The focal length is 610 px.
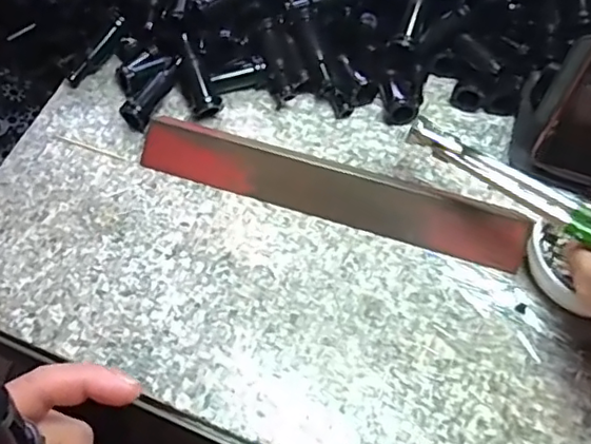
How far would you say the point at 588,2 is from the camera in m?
0.517

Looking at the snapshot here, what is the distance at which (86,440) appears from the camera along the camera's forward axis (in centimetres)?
27.2

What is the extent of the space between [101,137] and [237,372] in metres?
0.202

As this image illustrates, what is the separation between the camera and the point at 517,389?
39.9cm

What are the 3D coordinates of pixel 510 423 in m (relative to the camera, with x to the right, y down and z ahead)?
(0.115, 0.109, 0.388)

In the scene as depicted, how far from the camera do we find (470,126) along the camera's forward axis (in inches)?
19.79

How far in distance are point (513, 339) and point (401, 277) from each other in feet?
0.233

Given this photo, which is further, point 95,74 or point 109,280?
point 95,74

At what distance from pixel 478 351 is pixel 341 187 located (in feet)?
0.423

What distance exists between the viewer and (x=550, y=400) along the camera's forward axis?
0.399m

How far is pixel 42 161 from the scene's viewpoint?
43.0 cm

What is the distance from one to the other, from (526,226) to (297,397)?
18.2 cm

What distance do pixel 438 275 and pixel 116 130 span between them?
25.1 centimetres

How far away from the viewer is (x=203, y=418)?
0.360m

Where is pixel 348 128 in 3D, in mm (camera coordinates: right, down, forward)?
(39, -74, 485)

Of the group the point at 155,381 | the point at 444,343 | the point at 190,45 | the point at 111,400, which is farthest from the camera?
the point at 190,45

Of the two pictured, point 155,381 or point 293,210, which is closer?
point 155,381

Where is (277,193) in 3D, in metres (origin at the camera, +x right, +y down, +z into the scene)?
(-0.014, -0.021, 0.440)

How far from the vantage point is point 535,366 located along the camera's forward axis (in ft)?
1.337

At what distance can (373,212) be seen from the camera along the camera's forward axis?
17.29 inches

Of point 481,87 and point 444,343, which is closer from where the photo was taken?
point 444,343

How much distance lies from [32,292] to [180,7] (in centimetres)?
25.4

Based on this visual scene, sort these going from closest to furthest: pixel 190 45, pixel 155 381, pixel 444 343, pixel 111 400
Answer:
pixel 111 400 → pixel 155 381 → pixel 444 343 → pixel 190 45
